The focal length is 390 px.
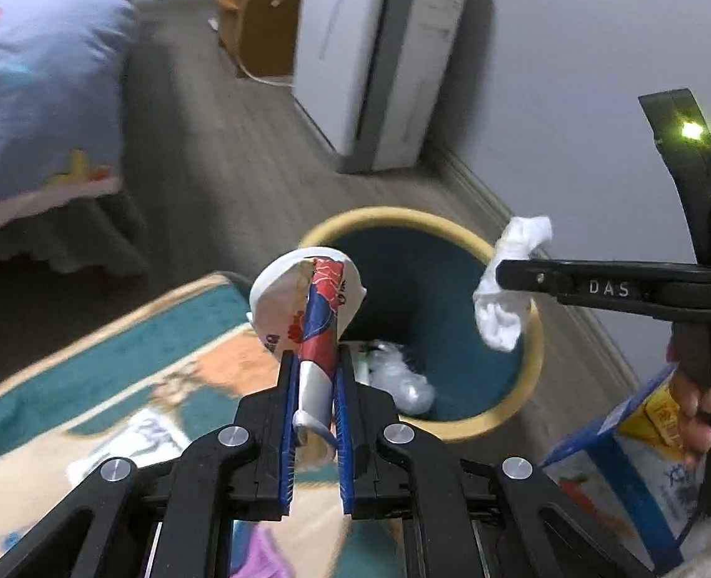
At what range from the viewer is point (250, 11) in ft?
3.221

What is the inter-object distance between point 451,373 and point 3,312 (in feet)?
2.513

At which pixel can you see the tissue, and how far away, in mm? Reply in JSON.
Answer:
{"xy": [501, 325], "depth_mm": 234}

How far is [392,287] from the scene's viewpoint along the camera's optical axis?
495 mm

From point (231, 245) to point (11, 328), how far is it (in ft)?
1.499

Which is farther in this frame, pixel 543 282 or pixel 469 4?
pixel 469 4

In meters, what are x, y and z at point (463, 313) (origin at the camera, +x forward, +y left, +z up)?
(0.471, -0.136, -0.032)

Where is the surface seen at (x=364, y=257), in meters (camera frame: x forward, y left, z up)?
(0.439, -0.011, 0.036)

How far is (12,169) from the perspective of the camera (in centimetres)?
26.1

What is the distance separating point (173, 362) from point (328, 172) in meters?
0.701

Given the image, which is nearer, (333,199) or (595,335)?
(595,335)

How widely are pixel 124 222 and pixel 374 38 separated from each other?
1.897ft

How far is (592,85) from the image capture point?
0.526 meters

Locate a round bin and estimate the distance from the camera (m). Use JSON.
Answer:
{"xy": [530, 342], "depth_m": 0.351}

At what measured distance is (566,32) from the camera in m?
0.521

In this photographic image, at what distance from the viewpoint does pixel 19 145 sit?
0.252 meters

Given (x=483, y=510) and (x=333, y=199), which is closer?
(x=483, y=510)

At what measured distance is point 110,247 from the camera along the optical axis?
0.481 metres

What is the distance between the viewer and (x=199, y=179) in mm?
797

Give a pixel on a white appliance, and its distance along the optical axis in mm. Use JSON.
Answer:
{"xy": [381, 42], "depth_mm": 655}
